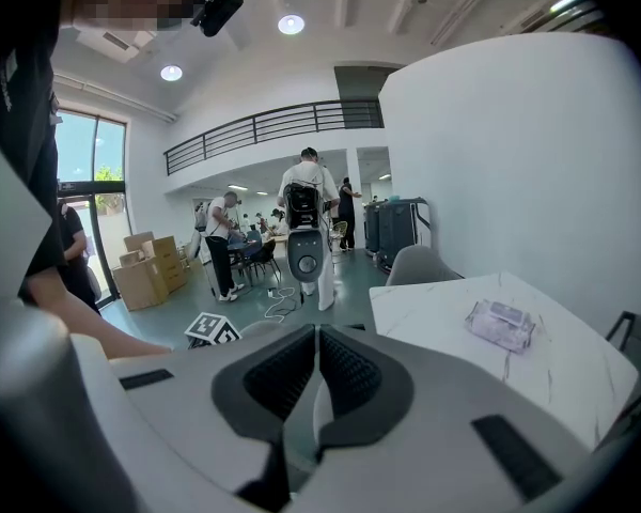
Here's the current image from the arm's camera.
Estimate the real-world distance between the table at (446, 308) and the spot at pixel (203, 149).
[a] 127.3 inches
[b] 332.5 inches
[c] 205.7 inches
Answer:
[c] 205.7 inches
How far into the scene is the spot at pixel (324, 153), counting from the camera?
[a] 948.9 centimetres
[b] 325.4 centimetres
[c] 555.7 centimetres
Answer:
[b] 325.4 centimetres
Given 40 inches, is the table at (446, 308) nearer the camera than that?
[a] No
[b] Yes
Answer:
[b] Yes
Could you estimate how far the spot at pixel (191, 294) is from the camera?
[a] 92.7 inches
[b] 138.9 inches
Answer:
[a] 92.7 inches
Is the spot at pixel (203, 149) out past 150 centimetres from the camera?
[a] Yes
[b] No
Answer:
[a] Yes
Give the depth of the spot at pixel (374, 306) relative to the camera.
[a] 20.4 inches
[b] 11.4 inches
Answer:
[a] 20.4 inches
